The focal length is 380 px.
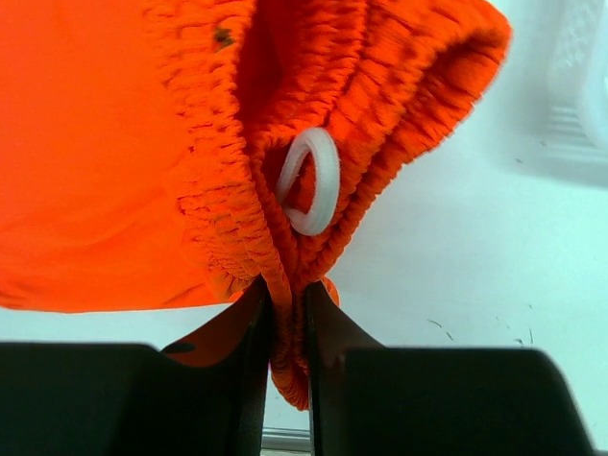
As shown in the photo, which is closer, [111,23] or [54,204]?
[111,23]

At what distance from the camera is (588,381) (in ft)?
1.228

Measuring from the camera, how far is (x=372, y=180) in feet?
0.444

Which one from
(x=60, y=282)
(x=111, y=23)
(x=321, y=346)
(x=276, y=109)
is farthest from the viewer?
(x=60, y=282)

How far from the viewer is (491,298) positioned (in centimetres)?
34.5

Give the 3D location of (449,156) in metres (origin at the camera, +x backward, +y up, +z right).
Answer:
(-0.305, 0.058, 0.118)

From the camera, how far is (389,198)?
317 mm

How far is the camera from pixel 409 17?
11.0 centimetres

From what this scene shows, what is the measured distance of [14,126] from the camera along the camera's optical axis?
0.304 metres

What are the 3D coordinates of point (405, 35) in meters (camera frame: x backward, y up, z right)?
(-0.112, 0.058, 0.030)

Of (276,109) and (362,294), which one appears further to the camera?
(362,294)

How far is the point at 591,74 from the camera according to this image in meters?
0.284

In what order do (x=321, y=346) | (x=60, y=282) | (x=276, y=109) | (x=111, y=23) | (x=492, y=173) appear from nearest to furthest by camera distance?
1. (x=321, y=346)
2. (x=276, y=109)
3. (x=111, y=23)
4. (x=492, y=173)
5. (x=60, y=282)

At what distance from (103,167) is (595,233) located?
42.5cm

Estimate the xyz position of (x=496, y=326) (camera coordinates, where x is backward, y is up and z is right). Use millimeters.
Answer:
(-355, -95, 184)

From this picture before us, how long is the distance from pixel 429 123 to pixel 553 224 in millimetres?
264

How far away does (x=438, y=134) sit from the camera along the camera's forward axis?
126 millimetres

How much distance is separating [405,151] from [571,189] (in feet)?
0.864

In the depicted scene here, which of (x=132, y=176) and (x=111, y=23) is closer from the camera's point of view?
(x=111, y=23)

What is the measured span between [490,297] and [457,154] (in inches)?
5.47

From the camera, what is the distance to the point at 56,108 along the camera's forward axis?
0.301 meters

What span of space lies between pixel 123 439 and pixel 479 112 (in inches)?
12.76

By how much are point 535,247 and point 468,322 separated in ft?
0.298
